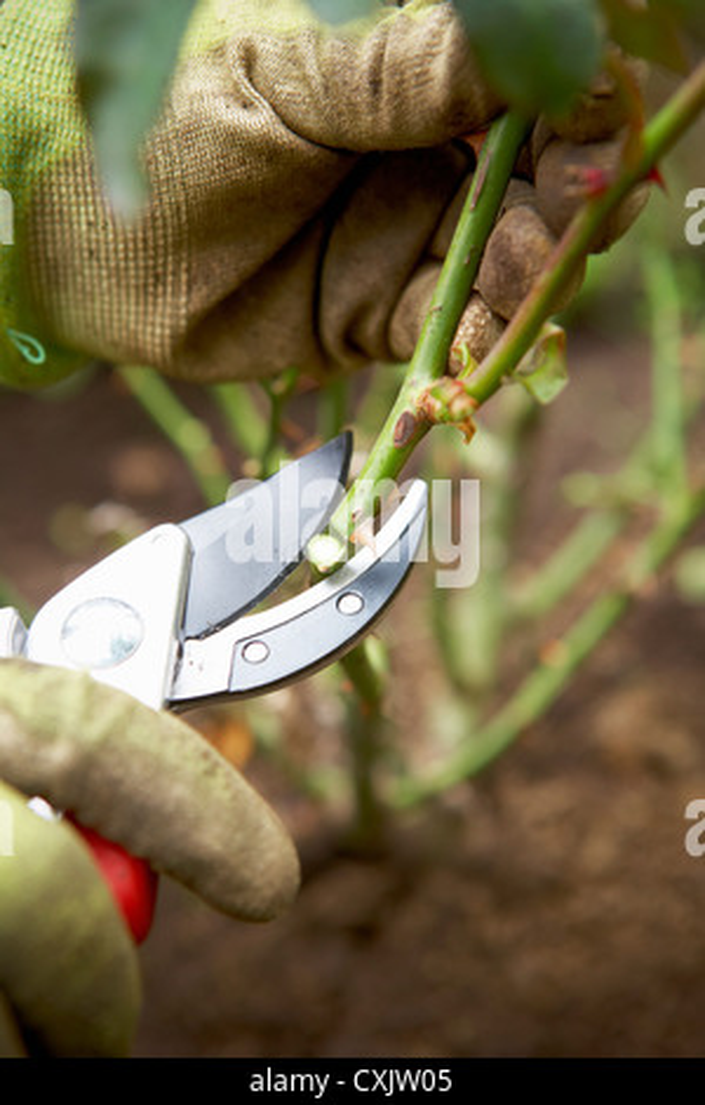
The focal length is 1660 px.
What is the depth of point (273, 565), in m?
0.37
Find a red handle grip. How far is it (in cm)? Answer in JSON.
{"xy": [125, 882], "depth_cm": 34.2}
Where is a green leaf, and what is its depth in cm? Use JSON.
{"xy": [546, 365], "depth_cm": 35.7}
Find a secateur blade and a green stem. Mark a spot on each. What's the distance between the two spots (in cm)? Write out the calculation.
Secateur blade: pixel (306, 619), depth ≈ 35.4 cm
Green stem: pixel (440, 320), depth ≈ 34.4 cm
Offset in the image plane ≈ 6.8 cm
Depth offset = 35.4 − 34.4 = 1.0 cm
Distance = √(offset in the image plane² + depth offset²) = √(6.8² + 1.0²) = 6.9 cm
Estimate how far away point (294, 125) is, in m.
0.36
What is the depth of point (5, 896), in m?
0.32
